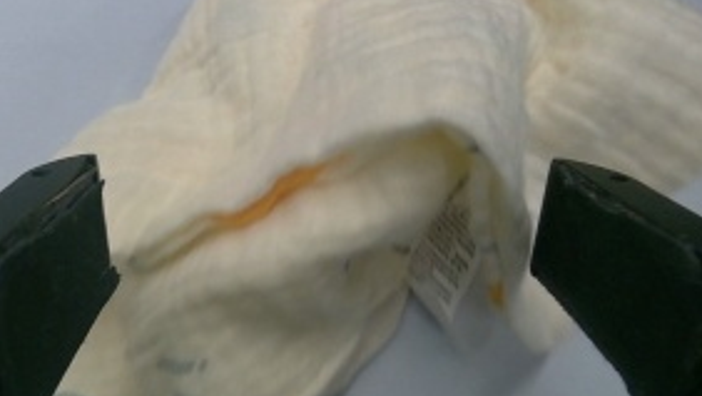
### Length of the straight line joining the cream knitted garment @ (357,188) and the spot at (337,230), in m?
0.010 m

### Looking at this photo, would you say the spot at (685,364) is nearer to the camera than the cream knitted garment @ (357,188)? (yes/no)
yes

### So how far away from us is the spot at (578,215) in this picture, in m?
0.096 m

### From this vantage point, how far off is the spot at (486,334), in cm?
15.0 cm

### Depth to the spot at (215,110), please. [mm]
145 mm

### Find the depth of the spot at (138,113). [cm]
14.8 cm

